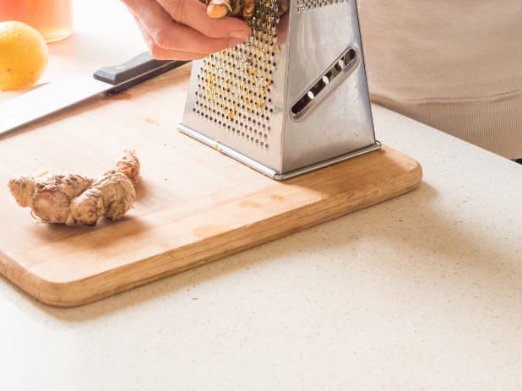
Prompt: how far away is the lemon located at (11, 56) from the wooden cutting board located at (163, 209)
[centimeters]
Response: Roughly 27.9 centimetres in a straight line.

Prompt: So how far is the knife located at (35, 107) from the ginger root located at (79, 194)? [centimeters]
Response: I'd say 18.0 centimetres.

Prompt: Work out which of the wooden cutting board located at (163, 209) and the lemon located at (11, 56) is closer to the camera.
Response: Looks like the wooden cutting board.

